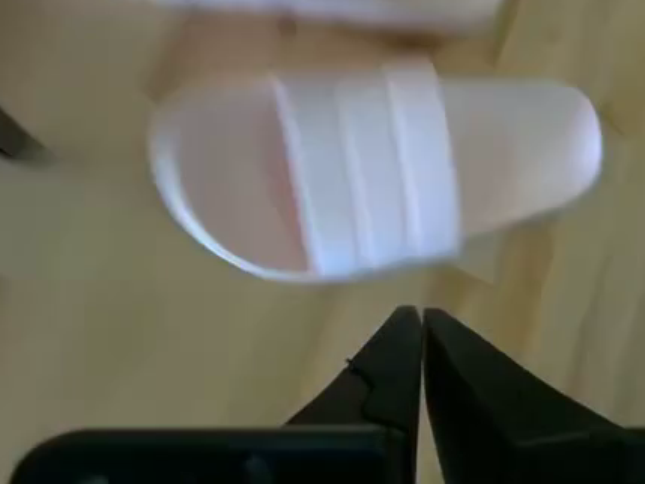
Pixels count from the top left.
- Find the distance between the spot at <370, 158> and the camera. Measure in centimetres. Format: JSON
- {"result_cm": 23.1}
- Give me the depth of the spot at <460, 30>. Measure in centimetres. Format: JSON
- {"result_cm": 31.9}
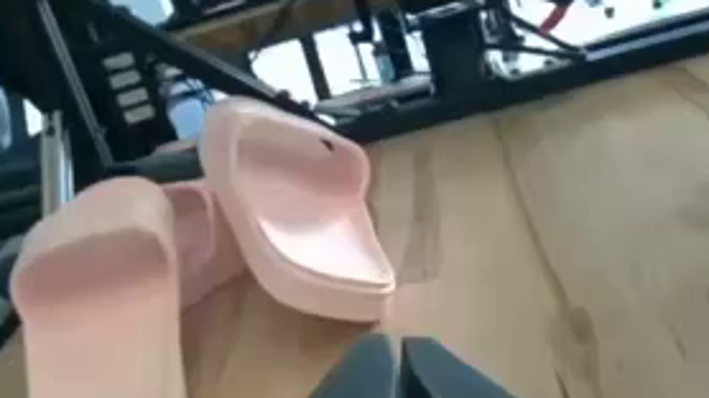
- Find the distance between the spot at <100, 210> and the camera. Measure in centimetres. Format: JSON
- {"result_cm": 48.5}
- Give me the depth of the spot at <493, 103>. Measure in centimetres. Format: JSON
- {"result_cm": 75.1}
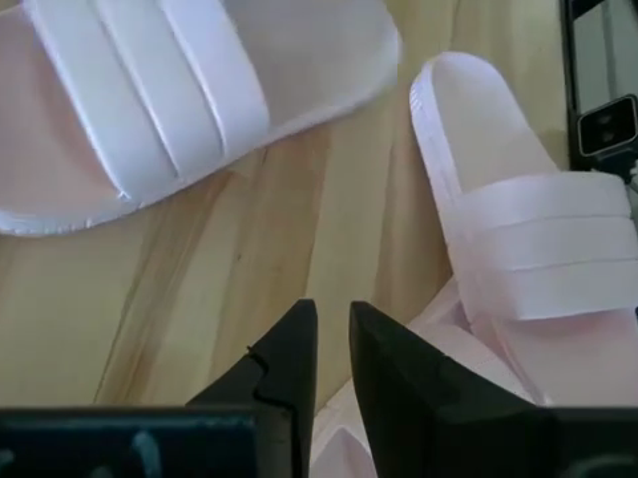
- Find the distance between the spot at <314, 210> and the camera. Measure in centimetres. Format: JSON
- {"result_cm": 25.9}
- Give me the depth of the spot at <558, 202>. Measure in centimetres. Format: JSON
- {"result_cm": 22.5}
